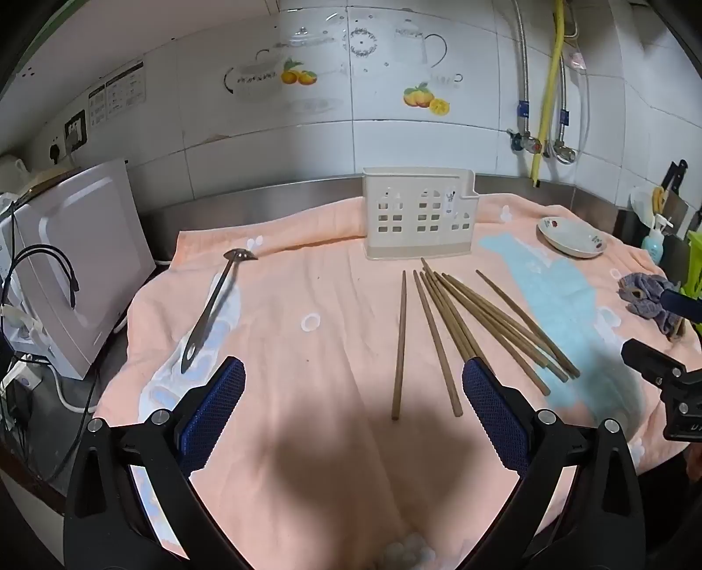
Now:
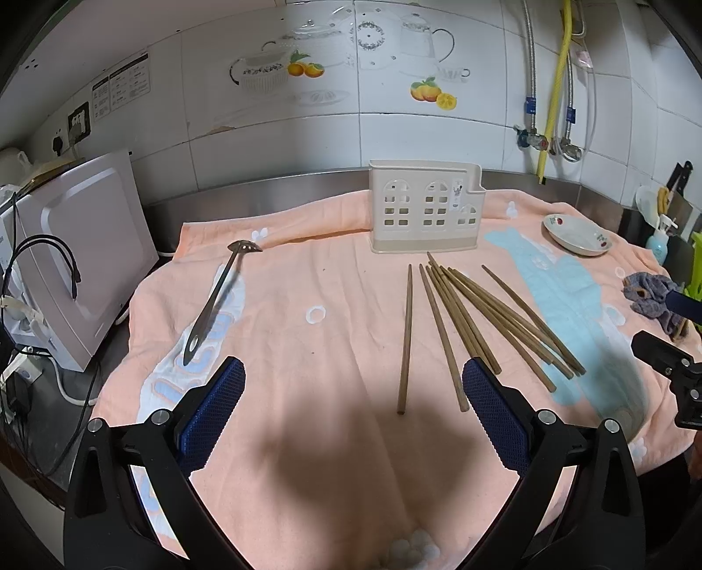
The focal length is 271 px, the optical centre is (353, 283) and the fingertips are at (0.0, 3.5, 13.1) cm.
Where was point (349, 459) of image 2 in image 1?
[343, 464]
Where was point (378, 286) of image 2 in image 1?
[372, 293]
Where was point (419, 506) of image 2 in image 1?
[414, 511]
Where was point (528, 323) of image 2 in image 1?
[522, 328]
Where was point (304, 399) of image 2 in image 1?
[299, 405]
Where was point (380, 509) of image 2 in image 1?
[375, 513]
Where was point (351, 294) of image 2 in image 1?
[345, 302]
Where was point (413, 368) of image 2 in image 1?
[406, 375]
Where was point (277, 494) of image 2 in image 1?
[274, 500]
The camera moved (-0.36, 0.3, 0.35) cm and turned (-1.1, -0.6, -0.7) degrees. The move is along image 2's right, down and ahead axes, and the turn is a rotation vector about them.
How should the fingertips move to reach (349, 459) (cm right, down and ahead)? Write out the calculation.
Same point in image 1: (343, 464)
Lens distortion: too large to triangulate
Estimated depth ≈ 17.5 cm
Right of the camera ≈ -0.4 cm
Down from the camera ≈ 13.4 cm
Offset = (right, down, depth) - fingertips = (-0.4, 13.4, 17.5) - (0.0, 3.5, 13.1) = (-0.4, 9.9, 4.4) cm
Between the fingers? no
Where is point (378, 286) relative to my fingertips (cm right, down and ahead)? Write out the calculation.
Same point in image 1: (372, 293)
Lens distortion: small
With the camera's turn undone = (372, 293) rotated by (1.1, 0.6, 0.7) degrees = (375, 288)
Shift in x = 375 - 378 = -3 px, too small to triangulate
Estimated depth ≈ 35.9 cm
Right of the camera = (x - centre x) * depth / focal length = (378 - 353) * 35.9 / 271 = 3.3 cm
Down from the camera = (y - centre y) * depth / focal length = (286 - 283) * 35.9 / 271 = 0.4 cm
Offset = (right, down, depth) - fingertips = (3.3, 0.4, 35.9) - (0.0, 3.5, 13.1) = (3.3, -3.1, 22.8) cm
Between the fingers? no
